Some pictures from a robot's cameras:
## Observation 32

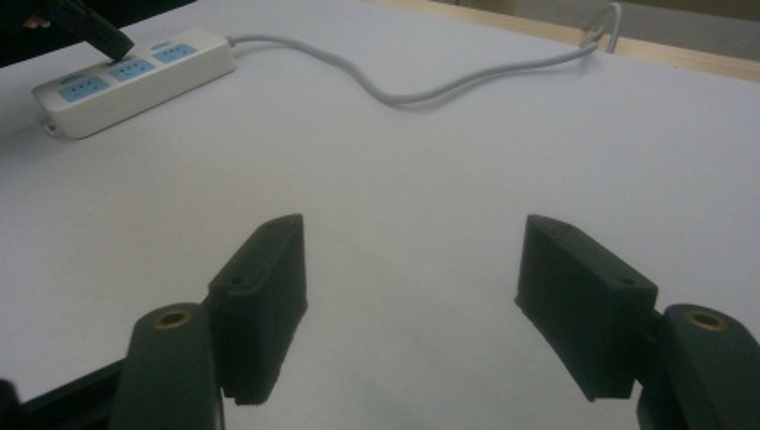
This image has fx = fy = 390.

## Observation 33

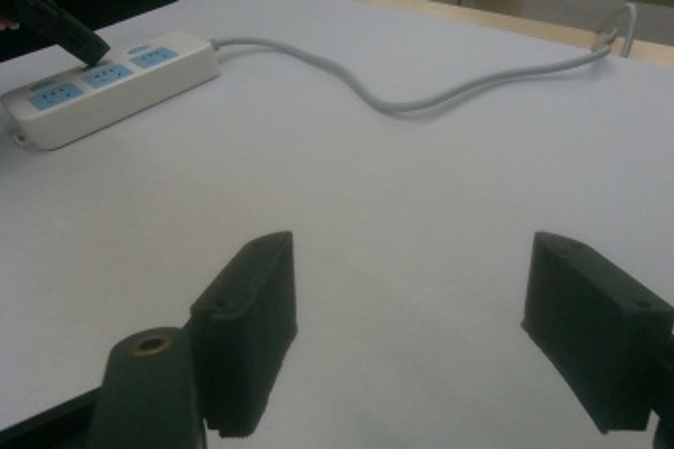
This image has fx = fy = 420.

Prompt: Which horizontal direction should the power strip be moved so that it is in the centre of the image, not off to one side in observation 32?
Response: right

